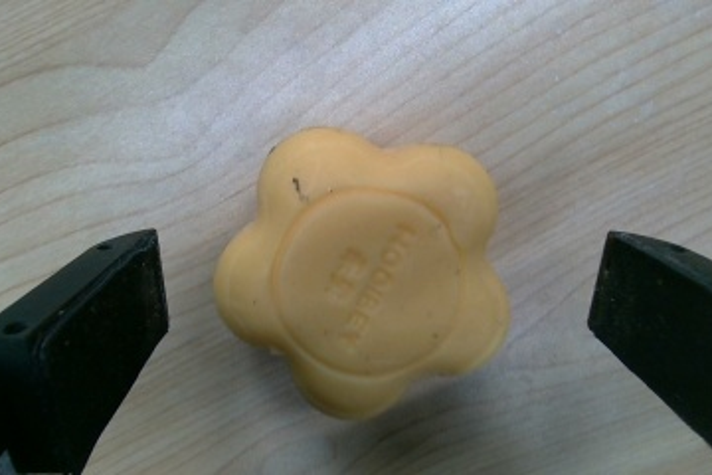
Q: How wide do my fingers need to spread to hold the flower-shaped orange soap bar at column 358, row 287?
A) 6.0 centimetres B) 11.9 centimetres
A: A
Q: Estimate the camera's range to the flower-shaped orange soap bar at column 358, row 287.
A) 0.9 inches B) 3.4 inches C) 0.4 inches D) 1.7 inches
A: B
